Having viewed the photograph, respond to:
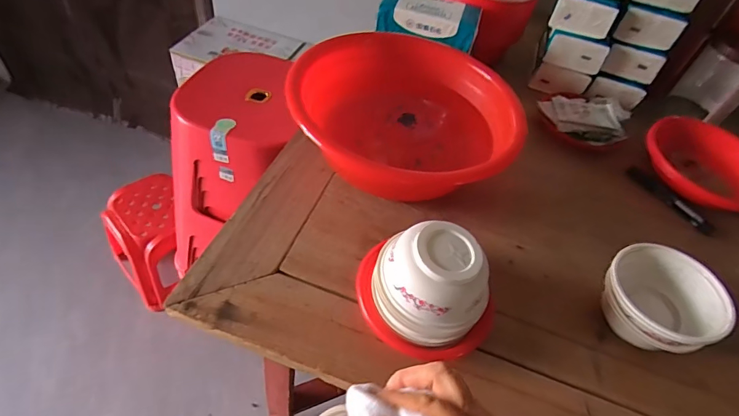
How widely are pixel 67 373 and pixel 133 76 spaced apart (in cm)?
103.9

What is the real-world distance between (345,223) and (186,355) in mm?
921

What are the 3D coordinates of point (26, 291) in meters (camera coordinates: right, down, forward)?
(-1.026, 0.249, 1.288)

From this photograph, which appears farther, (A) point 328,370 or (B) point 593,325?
(B) point 593,325

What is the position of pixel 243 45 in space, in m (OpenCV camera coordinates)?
(-0.362, -0.466, 1.238)

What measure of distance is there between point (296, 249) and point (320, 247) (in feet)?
0.090

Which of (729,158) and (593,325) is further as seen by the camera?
(729,158)

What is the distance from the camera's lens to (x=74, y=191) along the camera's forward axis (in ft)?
5.067

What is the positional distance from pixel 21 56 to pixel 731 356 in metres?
2.317

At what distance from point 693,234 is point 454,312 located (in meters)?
0.418

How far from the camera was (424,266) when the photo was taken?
1.254ft

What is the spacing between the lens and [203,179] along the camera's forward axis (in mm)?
838

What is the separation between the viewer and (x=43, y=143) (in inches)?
67.84

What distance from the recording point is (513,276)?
1.657ft

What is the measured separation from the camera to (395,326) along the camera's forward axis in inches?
16.29

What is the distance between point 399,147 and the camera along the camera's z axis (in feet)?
1.955

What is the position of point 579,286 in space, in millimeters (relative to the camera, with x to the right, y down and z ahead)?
(249, 93, 511)

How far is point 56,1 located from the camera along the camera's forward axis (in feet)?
4.664

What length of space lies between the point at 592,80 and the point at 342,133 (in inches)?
18.13

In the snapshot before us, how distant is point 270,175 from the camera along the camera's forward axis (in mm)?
555

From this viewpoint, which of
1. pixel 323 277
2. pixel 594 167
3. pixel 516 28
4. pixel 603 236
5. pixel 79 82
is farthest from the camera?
pixel 79 82

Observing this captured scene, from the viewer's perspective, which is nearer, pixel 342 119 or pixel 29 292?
pixel 342 119

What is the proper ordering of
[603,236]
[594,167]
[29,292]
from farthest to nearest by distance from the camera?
[29,292]
[594,167]
[603,236]
